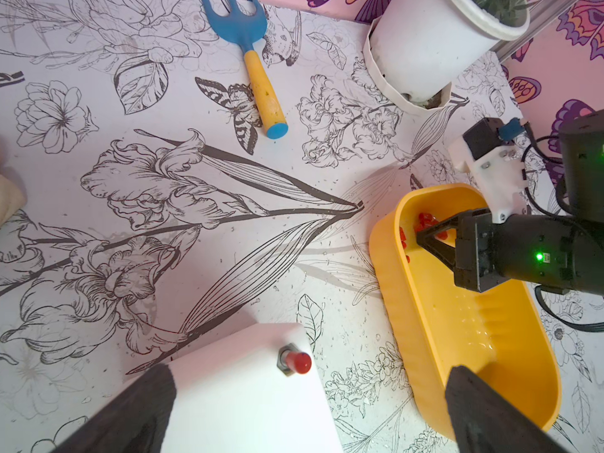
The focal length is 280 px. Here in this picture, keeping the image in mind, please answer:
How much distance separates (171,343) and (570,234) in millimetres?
322

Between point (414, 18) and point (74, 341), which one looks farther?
point (414, 18)

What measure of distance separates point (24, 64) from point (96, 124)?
0.236ft

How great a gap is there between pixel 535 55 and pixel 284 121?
0.63m

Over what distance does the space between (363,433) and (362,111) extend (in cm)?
35.9

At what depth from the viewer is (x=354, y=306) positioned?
300mm

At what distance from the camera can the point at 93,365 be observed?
210mm

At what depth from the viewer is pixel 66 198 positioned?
0.23 m

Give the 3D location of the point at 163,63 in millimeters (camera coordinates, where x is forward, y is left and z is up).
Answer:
(296, 144, 159)

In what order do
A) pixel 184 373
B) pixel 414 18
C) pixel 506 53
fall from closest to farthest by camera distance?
pixel 184 373, pixel 414 18, pixel 506 53

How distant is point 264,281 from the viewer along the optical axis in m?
0.27

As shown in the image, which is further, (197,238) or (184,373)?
(197,238)

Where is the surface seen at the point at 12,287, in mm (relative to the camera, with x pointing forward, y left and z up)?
(206, 204, -41)

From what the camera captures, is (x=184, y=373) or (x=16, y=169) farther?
(x=16, y=169)

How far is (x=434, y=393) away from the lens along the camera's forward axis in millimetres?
254

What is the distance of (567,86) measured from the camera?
536 mm

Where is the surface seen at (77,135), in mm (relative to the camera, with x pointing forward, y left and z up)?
(248, 193, 74)

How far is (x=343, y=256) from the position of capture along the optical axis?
12.31 inches

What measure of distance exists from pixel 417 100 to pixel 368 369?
36.3 cm

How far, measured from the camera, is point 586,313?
0.46m

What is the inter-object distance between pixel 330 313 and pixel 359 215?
0.379 ft

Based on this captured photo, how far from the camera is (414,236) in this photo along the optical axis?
356 millimetres

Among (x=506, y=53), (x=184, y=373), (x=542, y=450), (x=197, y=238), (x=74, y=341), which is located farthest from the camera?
(x=506, y=53)
